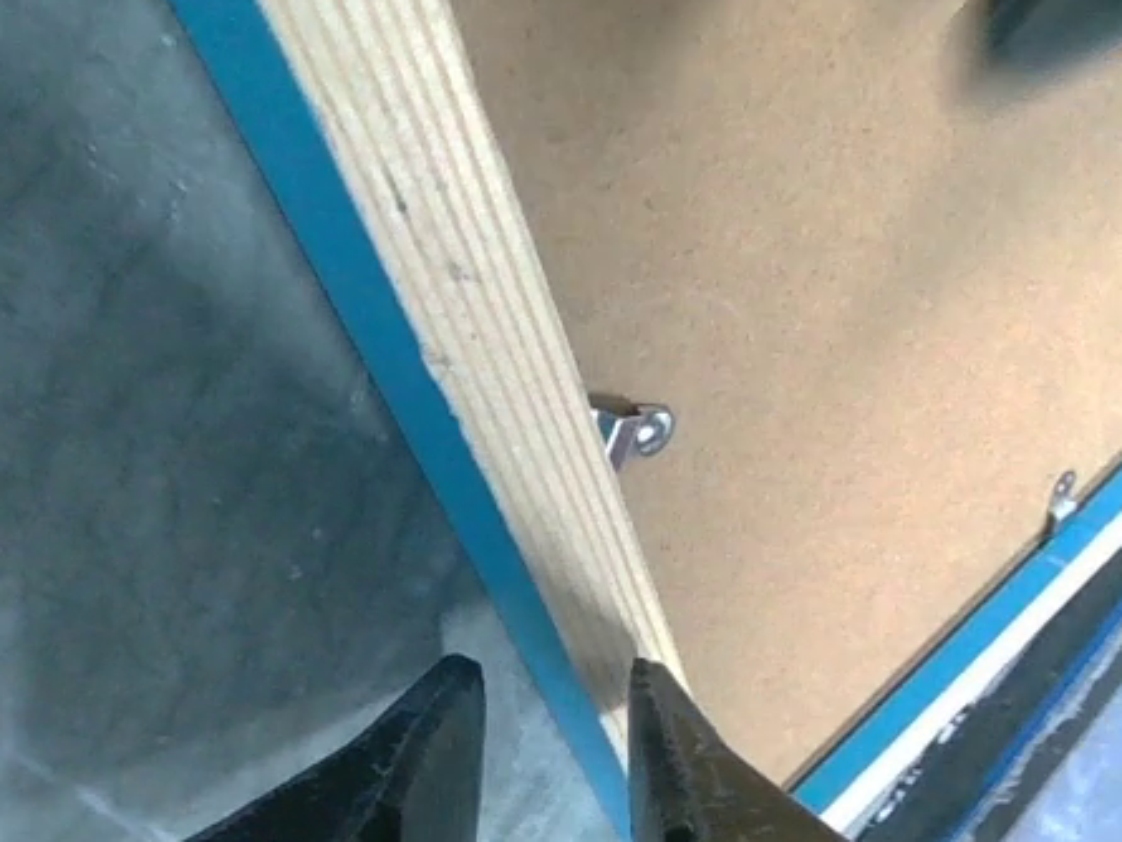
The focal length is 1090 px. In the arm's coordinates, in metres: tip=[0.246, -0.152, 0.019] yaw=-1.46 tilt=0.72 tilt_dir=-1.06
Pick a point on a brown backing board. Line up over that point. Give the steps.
Brown backing board: pixel (916, 263)
Where the gripper would land: (552, 676)
Error right in the image ≈ 0.077 m
Error up in the image ≈ 0.039 m
Image right, in the arm's axes = (cos(yaw), sin(yaw)) = (cos(-1.46), sin(-1.46)) = (0.111, -0.994)
Image up, in the arm's axes = (-sin(yaw), cos(yaw)) = (0.994, 0.111)
Move = error right × image right + error up × image up = 0.077 × (0.111, -0.994) + 0.039 × (0.994, 0.111) = (0.047, -0.072) m
Target = tip + move = (0.246, -0.152) + (0.047, -0.072) = (0.293, -0.224) m
Distance to move = √(0.047² + (-0.072)²) = 0.086 m
Lined up already (within 0.02 m)? 0.086 ≥ 0.02, so no
